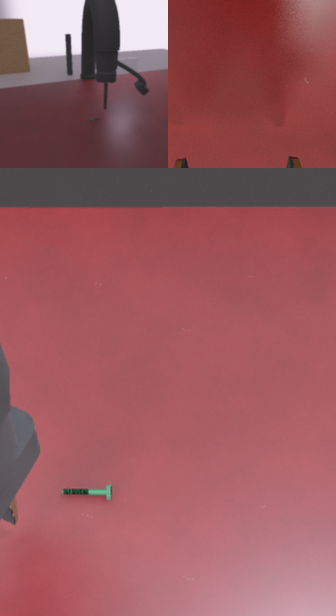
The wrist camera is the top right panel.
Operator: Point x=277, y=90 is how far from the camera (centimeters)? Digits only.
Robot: 11.2
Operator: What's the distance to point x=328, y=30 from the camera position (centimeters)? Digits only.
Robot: 9.4
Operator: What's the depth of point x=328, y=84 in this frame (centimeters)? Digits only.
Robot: 11.1
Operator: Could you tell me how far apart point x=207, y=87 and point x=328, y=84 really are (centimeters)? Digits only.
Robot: 4.7
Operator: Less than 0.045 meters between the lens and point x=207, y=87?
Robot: No
